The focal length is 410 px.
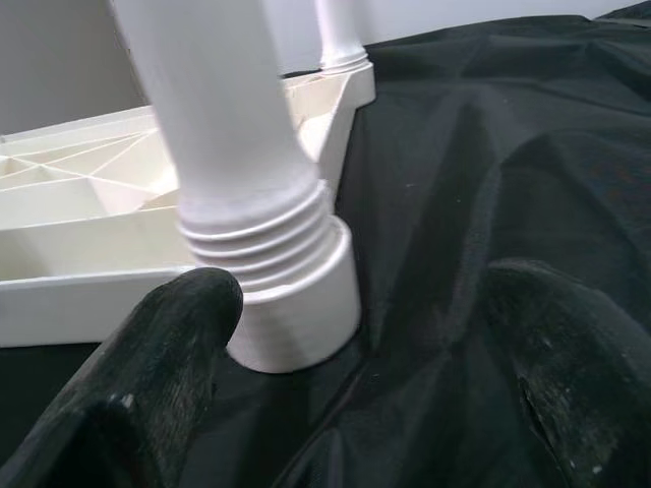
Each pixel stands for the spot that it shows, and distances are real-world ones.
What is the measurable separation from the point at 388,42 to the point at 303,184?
45.7 centimetres

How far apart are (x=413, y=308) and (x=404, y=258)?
0.105 ft

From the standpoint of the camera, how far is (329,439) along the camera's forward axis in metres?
0.12

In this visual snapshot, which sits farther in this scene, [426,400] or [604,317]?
[426,400]

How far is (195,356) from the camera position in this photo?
0.07 meters

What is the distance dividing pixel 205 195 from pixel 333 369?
73 mm

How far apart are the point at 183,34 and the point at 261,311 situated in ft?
0.25

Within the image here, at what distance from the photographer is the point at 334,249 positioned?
133 mm

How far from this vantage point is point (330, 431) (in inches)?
4.68

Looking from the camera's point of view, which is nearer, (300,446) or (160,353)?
(160,353)

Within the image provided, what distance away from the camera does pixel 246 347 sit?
0.434 feet

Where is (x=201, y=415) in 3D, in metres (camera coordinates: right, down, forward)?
(-0.024, 0.034, 0.078)

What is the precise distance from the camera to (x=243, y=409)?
0.444 feet

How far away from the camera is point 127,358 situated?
6.2cm

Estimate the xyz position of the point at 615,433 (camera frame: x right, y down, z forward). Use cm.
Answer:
(4.1, 2.8, 5.9)

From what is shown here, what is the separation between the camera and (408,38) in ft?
1.67

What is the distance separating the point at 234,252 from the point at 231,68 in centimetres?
4.8

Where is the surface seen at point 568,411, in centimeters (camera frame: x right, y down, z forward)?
(4.0, 2.8, 6.7)

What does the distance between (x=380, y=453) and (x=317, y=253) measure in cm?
5.7

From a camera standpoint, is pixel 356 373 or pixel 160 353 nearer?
pixel 160 353

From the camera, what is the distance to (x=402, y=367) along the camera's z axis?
0.14 meters
